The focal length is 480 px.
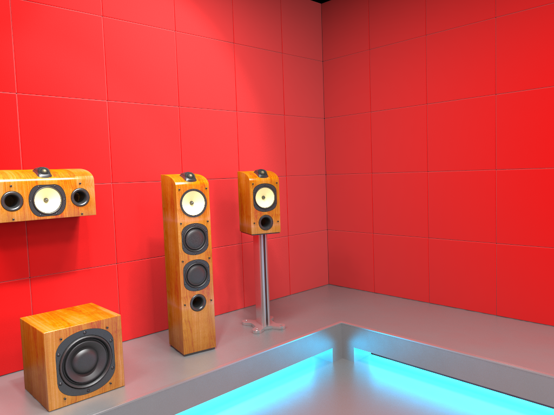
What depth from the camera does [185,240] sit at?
2709mm

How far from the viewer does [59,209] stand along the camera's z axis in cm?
251

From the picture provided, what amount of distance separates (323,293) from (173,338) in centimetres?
158

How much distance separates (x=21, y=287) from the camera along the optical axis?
2603mm

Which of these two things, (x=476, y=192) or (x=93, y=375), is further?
(x=476, y=192)

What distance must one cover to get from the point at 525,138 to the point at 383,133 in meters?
1.07

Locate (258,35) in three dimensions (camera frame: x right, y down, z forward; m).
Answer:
(-0.14, -1.33, 3.72)

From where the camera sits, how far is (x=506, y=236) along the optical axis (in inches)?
126

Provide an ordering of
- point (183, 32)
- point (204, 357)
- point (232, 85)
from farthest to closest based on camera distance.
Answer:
1. point (232, 85)
2. point (183, 32)
3. point (204, 357)

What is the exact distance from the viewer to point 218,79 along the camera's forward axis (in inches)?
136

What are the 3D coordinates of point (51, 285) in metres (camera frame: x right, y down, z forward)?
(-1.27, 0.44, 2.71)

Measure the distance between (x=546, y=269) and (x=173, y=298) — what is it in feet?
7.64

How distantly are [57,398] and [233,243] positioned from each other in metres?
1.70

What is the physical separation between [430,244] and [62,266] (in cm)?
254

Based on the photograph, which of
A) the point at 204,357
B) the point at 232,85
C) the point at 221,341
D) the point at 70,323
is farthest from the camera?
the point at 232,85

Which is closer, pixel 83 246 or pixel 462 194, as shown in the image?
pixel 83 246

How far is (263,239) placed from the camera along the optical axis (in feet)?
10.3

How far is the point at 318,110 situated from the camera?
166 inches

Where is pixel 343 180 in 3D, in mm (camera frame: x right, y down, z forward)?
(580, -233, 4168)

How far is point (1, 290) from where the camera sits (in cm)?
254

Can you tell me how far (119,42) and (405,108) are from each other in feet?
6.90

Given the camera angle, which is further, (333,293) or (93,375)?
(333,293)

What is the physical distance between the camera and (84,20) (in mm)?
2798
